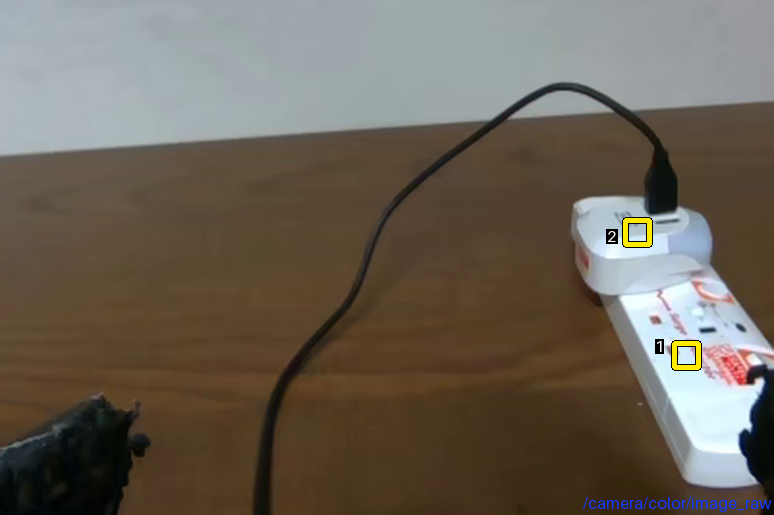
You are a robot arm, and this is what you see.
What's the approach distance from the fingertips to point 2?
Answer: 226 mm.
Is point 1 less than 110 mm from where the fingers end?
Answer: No.
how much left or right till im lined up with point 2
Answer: 114 mm to the right.
